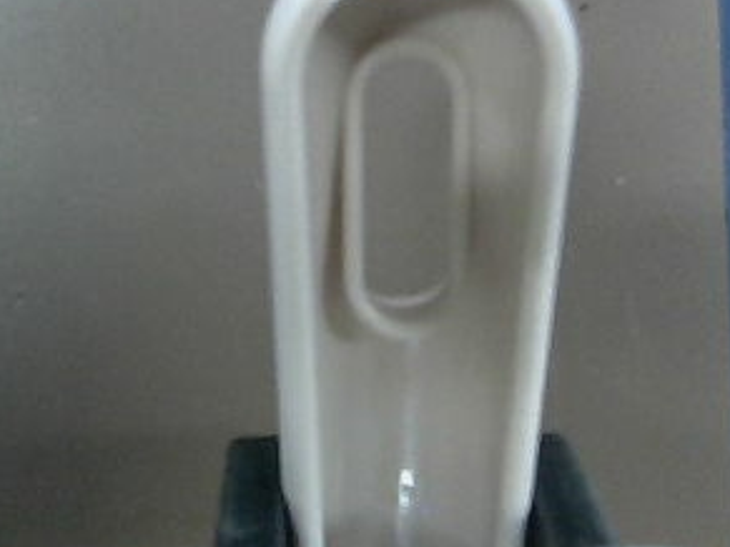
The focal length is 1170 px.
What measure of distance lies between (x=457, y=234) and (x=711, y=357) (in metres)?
0.08

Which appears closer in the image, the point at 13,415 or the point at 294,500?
the point at 294,500

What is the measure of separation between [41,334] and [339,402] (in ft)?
0.28

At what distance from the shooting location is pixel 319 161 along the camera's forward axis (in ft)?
0.47

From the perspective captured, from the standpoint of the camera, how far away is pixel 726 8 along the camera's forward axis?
0.696 ft

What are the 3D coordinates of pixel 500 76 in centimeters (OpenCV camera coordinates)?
(1.8, -2.6, 15.5)

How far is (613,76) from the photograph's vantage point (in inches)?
8.40

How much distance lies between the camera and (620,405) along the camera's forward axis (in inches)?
8.81

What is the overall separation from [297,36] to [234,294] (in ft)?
0.31

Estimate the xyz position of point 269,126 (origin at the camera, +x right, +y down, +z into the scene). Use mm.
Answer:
(-11, -17, 135)

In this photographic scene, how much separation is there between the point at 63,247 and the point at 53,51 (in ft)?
0.12

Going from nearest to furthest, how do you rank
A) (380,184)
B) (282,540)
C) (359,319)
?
1. (282,540)
2. (359,319)
3. (380,184)

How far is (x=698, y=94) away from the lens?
8.44 inches

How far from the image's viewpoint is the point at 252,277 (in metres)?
0.22

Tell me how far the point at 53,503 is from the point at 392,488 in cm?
9.0

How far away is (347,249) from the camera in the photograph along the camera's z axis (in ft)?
0.50

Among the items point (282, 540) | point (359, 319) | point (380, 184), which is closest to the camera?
point (282, 540)

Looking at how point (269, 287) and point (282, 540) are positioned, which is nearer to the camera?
point (282, 540)

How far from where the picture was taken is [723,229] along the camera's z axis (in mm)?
219

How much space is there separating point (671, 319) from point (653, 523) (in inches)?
1.55

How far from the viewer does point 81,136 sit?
213 millimetres

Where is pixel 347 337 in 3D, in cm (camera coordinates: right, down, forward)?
(-0.2, 0.8, 15.5)
